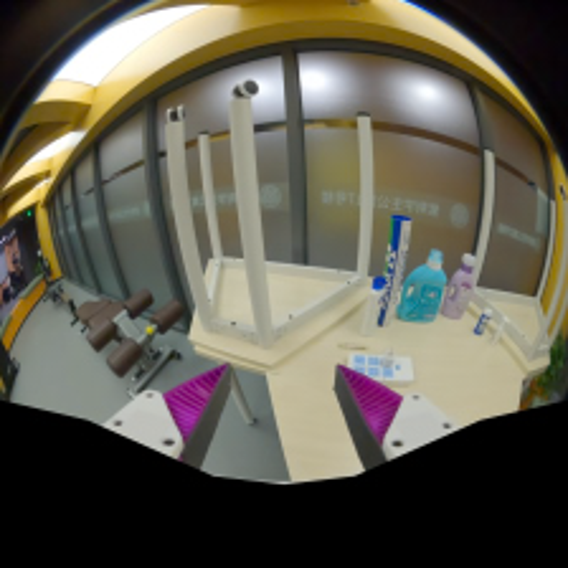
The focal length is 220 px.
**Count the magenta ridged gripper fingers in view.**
Two

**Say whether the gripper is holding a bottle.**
No, the gripper's jaws are open and empty.

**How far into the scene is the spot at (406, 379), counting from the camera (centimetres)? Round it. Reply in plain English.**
Its depth is about 50 cm.

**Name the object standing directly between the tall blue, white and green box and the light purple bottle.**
A teal bottle stands between them.

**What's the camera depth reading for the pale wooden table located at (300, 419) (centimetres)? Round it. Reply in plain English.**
Roughly 46 cm.

